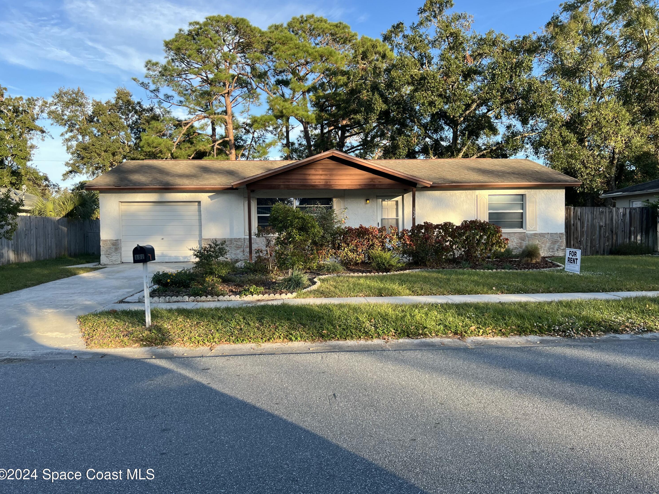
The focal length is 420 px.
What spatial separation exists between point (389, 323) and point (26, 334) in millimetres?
5424

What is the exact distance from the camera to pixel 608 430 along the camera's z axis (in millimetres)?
3333

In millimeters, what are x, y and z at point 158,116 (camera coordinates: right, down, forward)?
(-14385, -10953, 35366)

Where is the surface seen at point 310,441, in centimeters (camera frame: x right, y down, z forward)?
(-14, 149, 323)

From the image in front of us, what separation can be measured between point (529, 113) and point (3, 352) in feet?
81.3

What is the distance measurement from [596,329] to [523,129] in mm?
21776

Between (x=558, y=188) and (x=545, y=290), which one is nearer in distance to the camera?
(x=545, y=290)

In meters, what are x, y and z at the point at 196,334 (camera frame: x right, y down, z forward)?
(-1.90, 1.26, 6.03)

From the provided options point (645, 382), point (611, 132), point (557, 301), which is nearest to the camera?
point (645, 382)

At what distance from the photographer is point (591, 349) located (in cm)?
543

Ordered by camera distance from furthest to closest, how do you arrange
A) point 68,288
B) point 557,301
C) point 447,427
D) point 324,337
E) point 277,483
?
point 68,288, point 557,301, point 324,337, point 447,427, point 277,483

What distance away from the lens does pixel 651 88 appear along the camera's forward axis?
2300 centimetres

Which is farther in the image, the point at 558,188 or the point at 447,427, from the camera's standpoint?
the point at 558,188

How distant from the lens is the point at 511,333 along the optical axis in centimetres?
616

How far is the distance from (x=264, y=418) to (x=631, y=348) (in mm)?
4868

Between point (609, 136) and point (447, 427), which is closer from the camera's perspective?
point (447, 427)

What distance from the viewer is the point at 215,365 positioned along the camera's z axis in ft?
16.3

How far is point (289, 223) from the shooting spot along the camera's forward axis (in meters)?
10.2

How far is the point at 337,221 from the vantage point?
1245 cm

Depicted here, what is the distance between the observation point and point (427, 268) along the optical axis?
12.0m

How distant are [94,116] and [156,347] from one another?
125 feet

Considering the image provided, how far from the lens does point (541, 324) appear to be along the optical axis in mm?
6364

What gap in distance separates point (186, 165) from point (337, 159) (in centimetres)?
812
